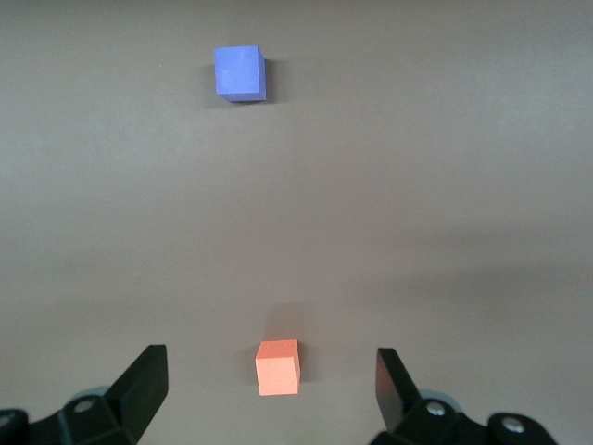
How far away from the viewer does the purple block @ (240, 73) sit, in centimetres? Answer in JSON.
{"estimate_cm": 47.9}

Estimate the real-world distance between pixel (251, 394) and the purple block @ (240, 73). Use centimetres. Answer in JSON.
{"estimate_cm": 52.5}

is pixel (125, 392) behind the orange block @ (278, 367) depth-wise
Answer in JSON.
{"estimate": false}

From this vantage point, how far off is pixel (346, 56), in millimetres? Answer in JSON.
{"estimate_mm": 524}

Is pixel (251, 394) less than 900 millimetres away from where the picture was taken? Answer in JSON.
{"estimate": true}

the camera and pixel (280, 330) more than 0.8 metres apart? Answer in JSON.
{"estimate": false}

